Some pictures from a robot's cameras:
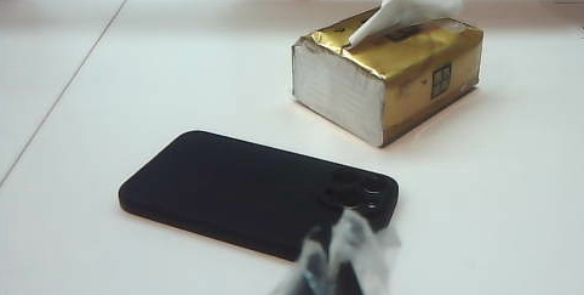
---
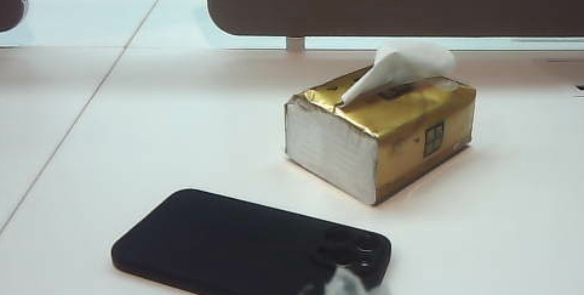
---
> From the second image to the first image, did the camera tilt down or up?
down
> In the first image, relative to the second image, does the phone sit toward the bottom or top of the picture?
top
